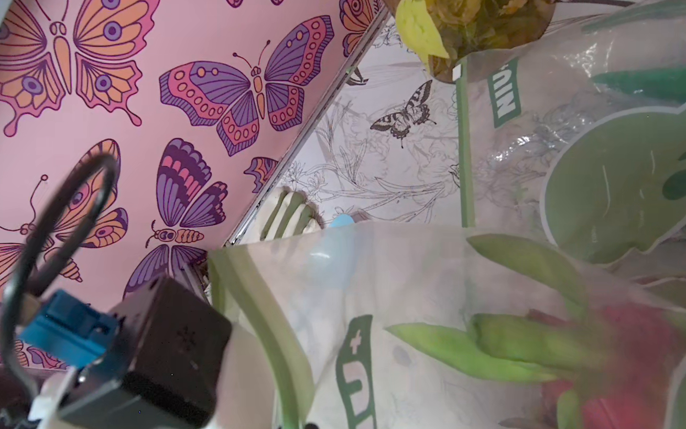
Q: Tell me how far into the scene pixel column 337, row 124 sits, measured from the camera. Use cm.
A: about 55.5 cm
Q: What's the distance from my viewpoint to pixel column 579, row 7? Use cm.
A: about 41.7 cm
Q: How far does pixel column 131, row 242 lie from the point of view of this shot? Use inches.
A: about 22.0 in
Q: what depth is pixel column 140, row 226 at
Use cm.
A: about 55.7 cm
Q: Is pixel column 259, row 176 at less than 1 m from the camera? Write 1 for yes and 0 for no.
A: 1
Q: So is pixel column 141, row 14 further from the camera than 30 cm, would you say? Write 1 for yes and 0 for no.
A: 1
